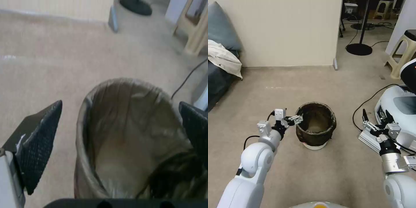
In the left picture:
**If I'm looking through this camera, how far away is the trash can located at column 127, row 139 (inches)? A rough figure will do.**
16 in

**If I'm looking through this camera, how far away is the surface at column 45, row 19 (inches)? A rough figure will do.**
38 in

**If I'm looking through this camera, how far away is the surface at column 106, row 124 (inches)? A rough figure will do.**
14 in

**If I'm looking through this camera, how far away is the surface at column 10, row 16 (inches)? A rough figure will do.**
35 in

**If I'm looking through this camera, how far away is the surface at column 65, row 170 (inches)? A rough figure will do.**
18 in

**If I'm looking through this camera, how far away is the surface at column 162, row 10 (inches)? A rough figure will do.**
71 in

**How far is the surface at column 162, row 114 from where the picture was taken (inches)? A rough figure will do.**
13 in

